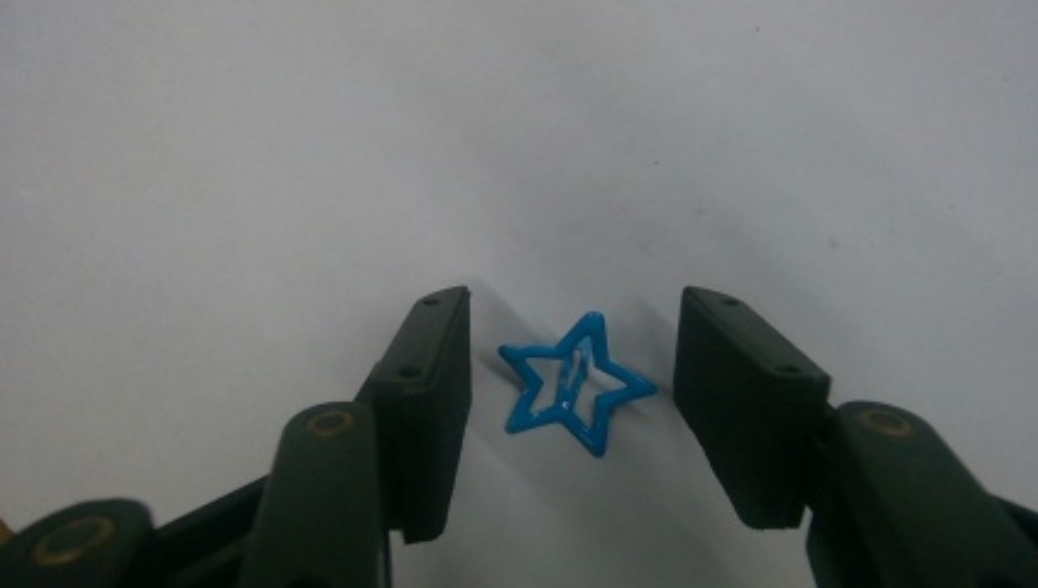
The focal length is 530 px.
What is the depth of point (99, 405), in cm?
11.2
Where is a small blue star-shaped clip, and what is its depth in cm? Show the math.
Location: (581, 349)
Edge pixels: (509, 416), (630, 370)
Size in pixels = √((630 - 509)² + (416 - 370)²) = 129 px
Actual size ≈ 2.8 cm
Depth = focal length · actual size / size in pixels = 530 · 2.8 / 129 = 11.5 cm
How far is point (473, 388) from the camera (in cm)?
11.5
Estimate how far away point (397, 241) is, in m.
0.12
